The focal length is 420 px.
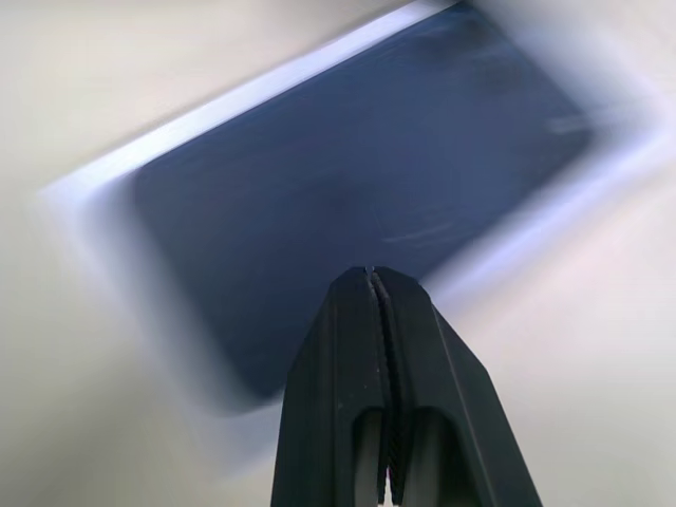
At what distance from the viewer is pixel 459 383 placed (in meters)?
0.063

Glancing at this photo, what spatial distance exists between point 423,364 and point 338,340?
1.4cm

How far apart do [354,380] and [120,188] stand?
0.102m

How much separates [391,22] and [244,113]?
0.074 metres

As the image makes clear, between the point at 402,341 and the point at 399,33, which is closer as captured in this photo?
the point at 402,341

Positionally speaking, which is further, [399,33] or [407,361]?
[399,33]

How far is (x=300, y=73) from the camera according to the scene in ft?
0.499

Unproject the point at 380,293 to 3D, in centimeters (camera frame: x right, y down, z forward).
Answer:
(0.9, 0.8, 8.0)

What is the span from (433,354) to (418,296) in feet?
0.047

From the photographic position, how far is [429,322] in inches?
2.81

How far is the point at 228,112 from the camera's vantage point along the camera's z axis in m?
0.141

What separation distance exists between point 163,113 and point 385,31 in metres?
0.092

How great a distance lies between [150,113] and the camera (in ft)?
0.453

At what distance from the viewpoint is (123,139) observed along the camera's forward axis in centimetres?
13.4

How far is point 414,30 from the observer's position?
0.167 m

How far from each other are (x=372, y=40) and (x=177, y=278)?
0.117 metres

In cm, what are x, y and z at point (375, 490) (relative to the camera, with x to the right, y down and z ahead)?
(0.6, 3.5, 6.1)

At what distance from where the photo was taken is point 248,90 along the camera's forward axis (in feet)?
0.480

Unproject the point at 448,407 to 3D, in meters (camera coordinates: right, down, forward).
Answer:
(0.016, 0.022, 0.058)

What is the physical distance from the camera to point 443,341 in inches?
2.70
